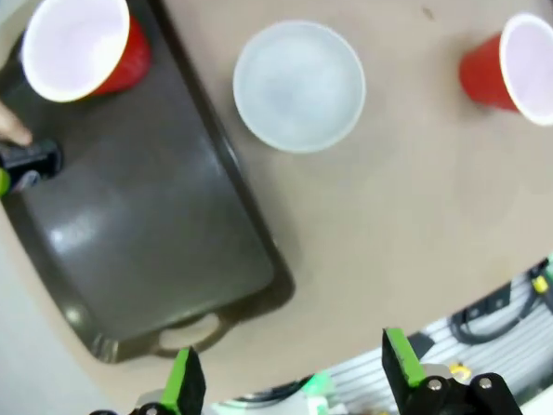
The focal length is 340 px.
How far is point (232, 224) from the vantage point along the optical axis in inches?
13.75

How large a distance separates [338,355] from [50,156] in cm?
41.4

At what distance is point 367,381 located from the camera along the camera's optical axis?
1.932 ft

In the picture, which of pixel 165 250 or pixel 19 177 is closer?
pixel 19 177

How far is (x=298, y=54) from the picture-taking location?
0.976 ft

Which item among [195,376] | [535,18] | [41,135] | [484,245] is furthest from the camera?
[484,245]

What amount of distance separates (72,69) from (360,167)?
28.2cm

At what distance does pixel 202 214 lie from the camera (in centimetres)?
34.5

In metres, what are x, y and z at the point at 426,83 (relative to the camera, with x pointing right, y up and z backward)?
(0.159, 0.133, -0.319)

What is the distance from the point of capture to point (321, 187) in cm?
34.4

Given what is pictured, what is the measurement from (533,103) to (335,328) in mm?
328

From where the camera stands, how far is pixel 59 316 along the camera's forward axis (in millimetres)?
375

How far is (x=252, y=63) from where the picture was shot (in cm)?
29.5

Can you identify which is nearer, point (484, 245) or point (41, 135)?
point (41, 135)

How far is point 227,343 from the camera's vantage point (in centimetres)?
38.9

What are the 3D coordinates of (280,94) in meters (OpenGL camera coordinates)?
(0.004, 0.111, -0.319)

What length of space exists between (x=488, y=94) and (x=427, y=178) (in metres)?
0.115

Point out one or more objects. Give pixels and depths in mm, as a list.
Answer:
- tray (158, 237): 349 mm
- can (17, 164): 241 mm
- cup (79, 43): 212 mm
